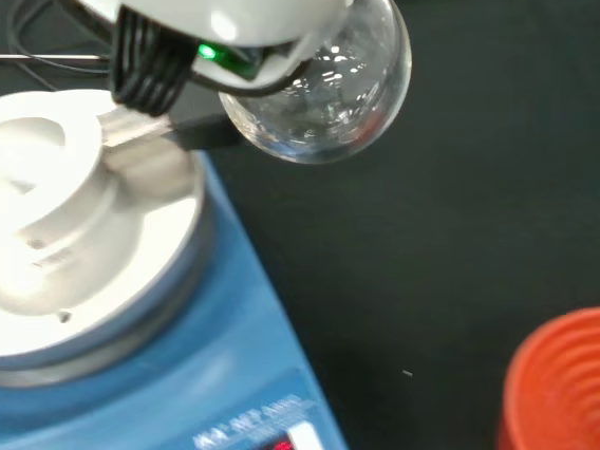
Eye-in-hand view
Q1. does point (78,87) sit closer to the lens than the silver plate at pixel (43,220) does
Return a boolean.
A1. false

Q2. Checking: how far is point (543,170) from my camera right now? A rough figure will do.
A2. 38 centimeters

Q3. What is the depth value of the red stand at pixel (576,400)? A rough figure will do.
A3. 27 centimeters

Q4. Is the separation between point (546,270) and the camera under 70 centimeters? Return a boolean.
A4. true

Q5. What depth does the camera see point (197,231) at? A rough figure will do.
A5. 27 centimeters

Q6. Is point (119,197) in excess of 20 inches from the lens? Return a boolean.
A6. false

